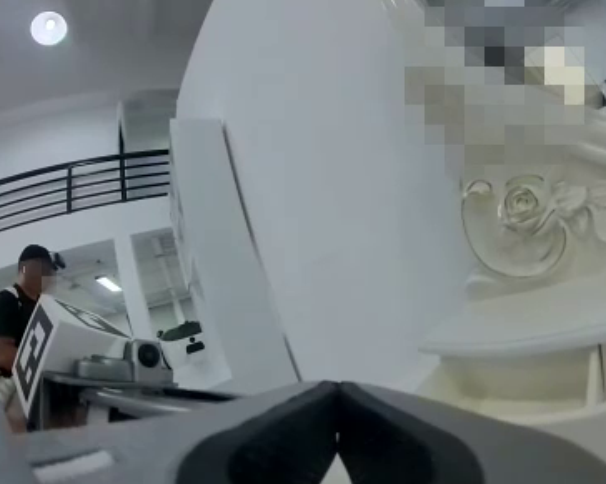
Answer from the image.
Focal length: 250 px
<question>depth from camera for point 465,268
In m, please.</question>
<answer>It's roughly 0.320 metres from the lens.</answer>
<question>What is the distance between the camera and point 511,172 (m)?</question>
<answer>0.221 metres.</answer>
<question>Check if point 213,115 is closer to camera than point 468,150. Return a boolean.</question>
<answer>false</answer>
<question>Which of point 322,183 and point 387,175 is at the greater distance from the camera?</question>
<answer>I think point 322,183.</answer>
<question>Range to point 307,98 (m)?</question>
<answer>The depth is 0.597 metres.</answer>
